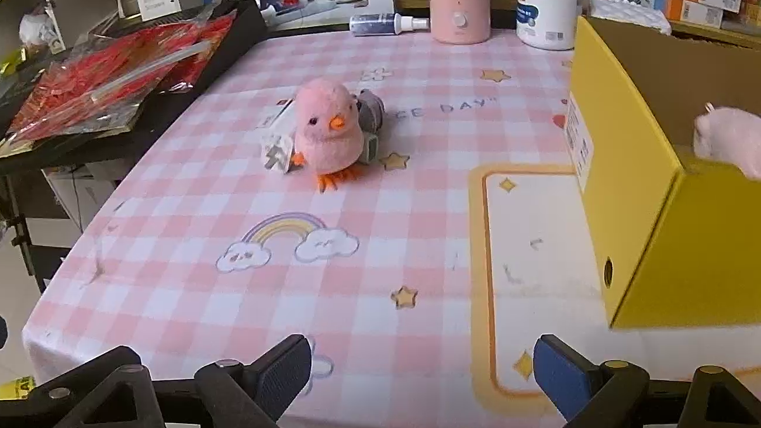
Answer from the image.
Q: Counting the pink plush pig at [732, 135] and the pink plush chick at [329, 140], how many lie further left in the image than the pink plush chick at [329, 140]: none or one?
A: none
Q: If a spotlight crossed the photo starting at the right edge, would it light the box at [696, 243] after or before lighting the centre?
A: before
Q: To push the box at [696, 243] off the nearer of the photo's left and right edges, which side of it do I poke, left or right?
A: left
Q: If the image is given a quarter turn counterclockwise, would the pink plush chick at [329, 140] end up below or above the pink plush pig at [732, 135]?
A: below
